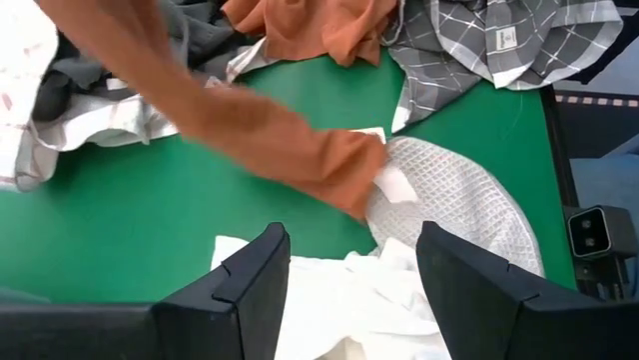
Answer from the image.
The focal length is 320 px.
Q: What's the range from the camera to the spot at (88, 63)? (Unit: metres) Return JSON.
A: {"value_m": 0.369}
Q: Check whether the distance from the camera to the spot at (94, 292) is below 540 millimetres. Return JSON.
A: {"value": true}
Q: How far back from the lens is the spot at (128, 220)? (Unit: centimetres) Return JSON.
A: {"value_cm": 36.4}
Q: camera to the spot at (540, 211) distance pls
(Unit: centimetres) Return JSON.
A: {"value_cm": 35.5}
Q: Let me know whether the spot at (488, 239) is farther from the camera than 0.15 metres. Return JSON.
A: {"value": true}
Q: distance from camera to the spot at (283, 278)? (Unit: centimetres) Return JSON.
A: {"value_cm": 9.0}
